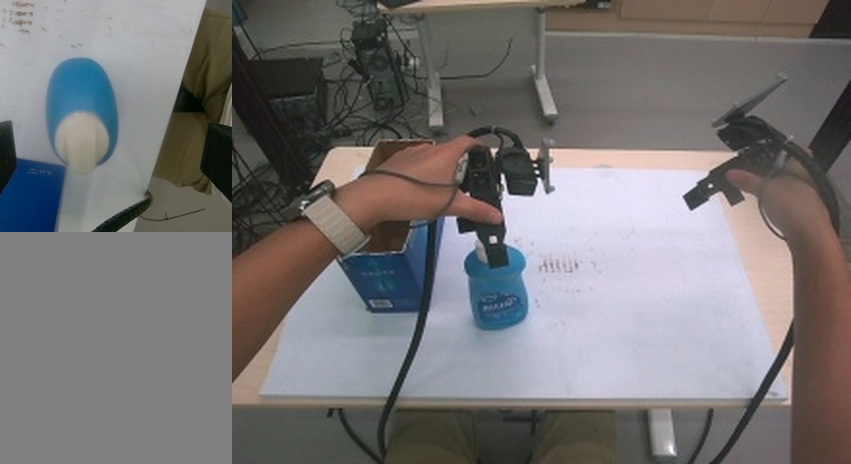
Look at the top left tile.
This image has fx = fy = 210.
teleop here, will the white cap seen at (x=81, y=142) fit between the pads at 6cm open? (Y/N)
Y
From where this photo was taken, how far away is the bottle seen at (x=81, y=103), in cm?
Roughly 13.5cm from the viewpoint.
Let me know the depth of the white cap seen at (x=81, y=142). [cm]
It's 11.6cm away.
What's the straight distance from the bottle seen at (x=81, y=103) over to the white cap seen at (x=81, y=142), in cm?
About 2.9cm.
